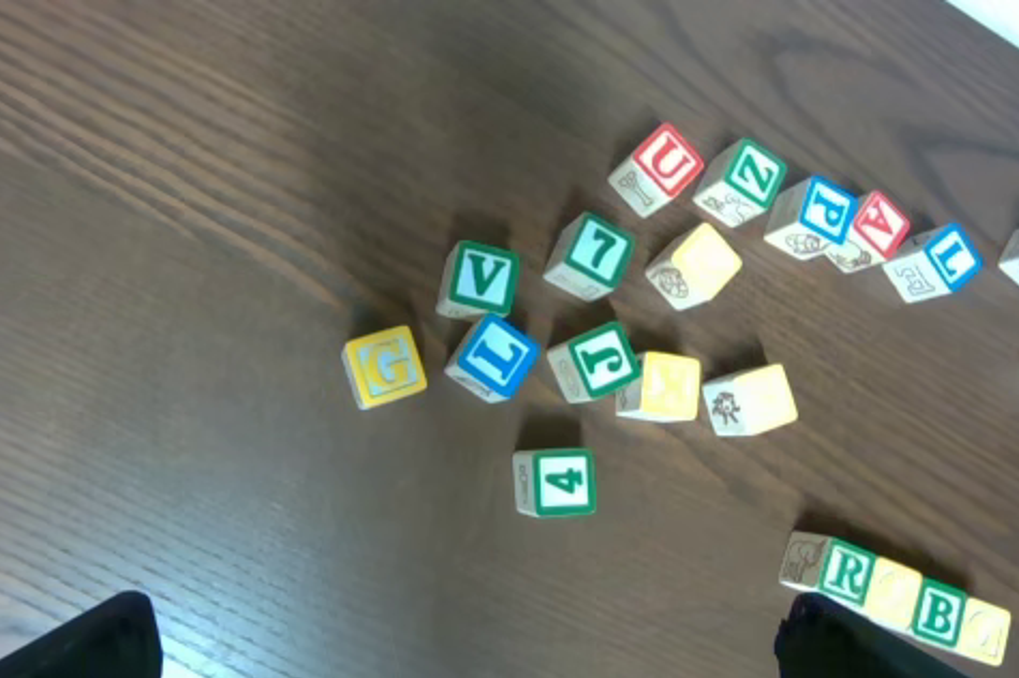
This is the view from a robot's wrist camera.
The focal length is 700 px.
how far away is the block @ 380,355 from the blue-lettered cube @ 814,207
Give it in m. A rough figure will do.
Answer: 0.24 metres
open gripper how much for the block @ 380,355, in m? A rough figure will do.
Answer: 0.03 metres
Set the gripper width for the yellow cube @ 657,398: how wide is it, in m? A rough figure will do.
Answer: 0.03 metres
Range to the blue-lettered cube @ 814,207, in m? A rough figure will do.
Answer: 0.37 metres
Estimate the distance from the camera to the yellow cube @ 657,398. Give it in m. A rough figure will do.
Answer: 0.34 metres
